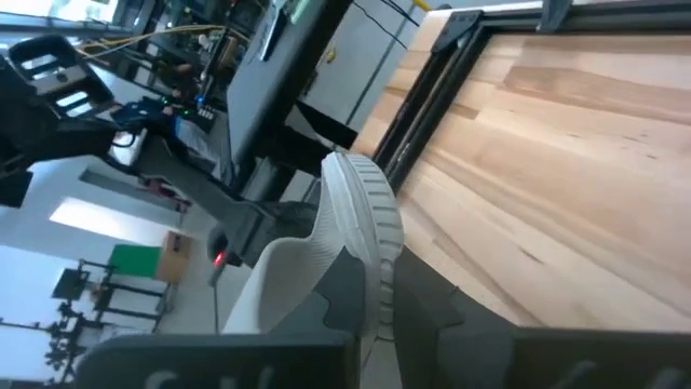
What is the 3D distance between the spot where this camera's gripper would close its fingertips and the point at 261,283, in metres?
0.064

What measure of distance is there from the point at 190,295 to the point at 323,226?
5032mm

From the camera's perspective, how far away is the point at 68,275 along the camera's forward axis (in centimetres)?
482.0

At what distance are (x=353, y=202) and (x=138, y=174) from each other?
0.526m

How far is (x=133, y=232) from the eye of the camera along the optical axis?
540.7cm

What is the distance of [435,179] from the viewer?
0.435 metres

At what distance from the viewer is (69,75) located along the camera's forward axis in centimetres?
24.5

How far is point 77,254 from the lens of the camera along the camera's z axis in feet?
16.307

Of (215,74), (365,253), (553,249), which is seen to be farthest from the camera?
(215,74)

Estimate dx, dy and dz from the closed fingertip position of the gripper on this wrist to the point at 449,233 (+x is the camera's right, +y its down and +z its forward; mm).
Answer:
(106, 22, 277)

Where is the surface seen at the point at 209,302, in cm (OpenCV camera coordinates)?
(-146.8, 114.9, 385.5)

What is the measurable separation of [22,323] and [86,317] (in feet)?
2.168

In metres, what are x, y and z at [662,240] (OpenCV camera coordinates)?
(0.215, 0.029, 0.234)

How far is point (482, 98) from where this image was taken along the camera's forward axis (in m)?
0.418

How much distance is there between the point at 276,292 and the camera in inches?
5.86

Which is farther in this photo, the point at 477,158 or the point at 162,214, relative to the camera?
the point at 162,214

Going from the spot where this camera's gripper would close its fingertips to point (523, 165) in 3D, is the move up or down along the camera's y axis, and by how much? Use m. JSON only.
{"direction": "up", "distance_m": 0.049}

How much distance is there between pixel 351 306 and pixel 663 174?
0.290 m

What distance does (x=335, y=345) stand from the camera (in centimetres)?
3.5

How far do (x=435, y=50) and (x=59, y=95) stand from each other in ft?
1.429

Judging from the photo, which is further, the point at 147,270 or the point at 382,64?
the point at 147,270

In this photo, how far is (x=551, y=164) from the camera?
31.7 centimetres

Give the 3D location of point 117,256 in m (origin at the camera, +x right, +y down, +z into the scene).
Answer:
(-3.354, 0.876, 5.174)

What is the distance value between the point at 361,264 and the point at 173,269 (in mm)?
5977

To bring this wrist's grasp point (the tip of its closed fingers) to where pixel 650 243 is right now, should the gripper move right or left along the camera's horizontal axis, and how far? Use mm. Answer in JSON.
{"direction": "right", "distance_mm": 200}

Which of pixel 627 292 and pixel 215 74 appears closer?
pixel 627 292

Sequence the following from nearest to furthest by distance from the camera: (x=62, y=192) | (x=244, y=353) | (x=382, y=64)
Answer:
(x=244, y=353) < (x=382, y=64) < (x=62, y=192)
